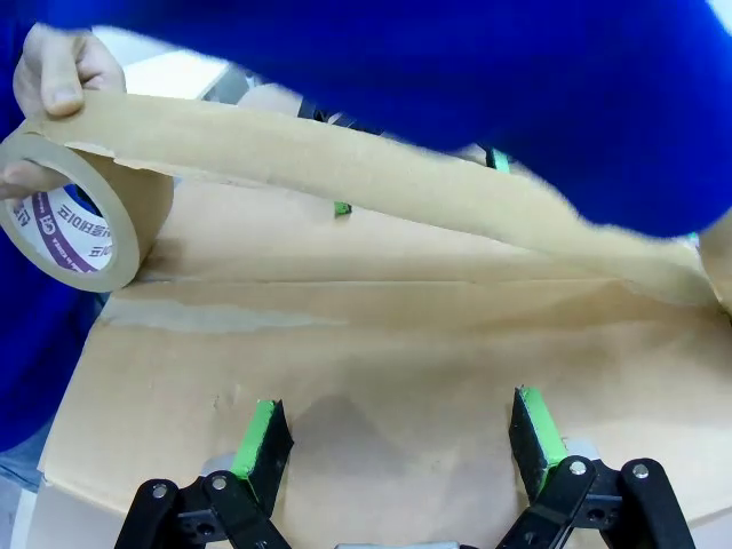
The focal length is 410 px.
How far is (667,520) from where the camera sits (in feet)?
0.224

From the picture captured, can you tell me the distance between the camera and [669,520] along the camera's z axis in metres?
0.068

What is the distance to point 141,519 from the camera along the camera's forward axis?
0.266 feet

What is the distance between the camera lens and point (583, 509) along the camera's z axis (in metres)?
0.086

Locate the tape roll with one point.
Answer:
[80, 217]

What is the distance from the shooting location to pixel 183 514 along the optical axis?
0.088 meters
